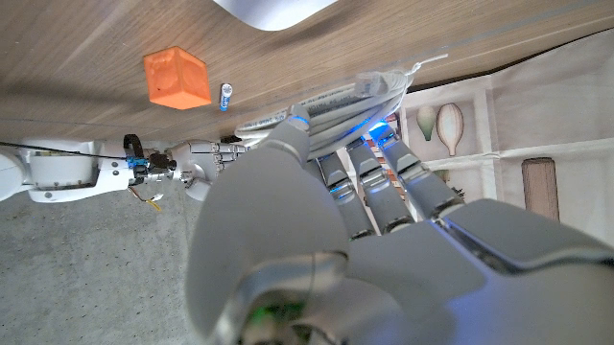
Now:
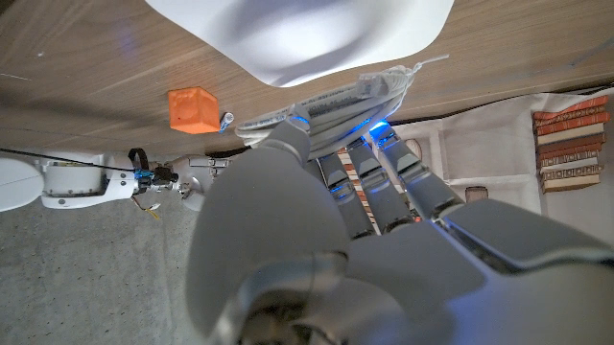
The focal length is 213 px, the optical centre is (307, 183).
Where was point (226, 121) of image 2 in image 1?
[225, 94]
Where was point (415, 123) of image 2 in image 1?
[455, 83]
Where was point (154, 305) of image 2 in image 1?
[181, 289]
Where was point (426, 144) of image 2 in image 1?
[469, 108]
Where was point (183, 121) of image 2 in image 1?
[163, 92]
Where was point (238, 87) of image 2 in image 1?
[225, 44]
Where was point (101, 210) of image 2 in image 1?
[122, 199]
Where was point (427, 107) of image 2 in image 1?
[473, 59]
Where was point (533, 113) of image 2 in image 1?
out of view
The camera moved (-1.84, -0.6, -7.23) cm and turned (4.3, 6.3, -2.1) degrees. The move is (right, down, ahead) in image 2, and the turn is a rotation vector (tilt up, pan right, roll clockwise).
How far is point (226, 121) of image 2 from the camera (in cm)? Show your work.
Same point in image 1: (225, 94)
Lens distortion: small, but non-square pixels can throw off triangulation
Estimated depth ≈ 46.7 cm
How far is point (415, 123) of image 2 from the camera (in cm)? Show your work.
Same point in image 1: (455, 83)
Lens distortion: small, but non-square pixels can throw off triangulation
Estimated depth ≈ 67.3 cm
